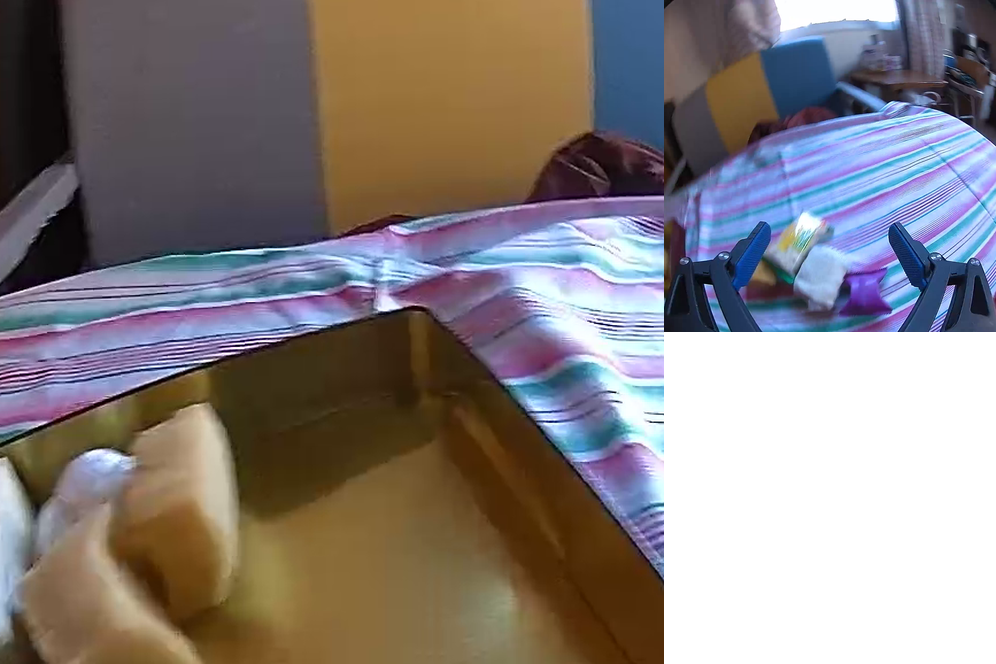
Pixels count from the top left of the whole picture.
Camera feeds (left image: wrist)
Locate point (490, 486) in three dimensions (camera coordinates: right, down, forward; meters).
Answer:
(0.071, 0.069, 0.307)

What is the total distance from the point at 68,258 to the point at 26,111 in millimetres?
267

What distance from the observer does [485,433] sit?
0.321 meters

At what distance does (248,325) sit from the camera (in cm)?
47.3

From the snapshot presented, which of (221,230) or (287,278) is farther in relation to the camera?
(221,230)

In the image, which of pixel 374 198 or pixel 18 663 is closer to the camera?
pixel 18 663

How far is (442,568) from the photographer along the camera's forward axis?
0.276 m

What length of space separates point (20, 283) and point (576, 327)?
75.9 cm

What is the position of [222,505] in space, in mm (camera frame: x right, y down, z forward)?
(-45, 68, 276)

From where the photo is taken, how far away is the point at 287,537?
0.306 m

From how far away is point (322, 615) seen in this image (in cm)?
26.7

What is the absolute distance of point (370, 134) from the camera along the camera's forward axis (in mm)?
975

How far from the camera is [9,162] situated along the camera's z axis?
1.099 m

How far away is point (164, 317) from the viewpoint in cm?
50.4

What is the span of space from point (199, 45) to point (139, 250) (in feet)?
1.059
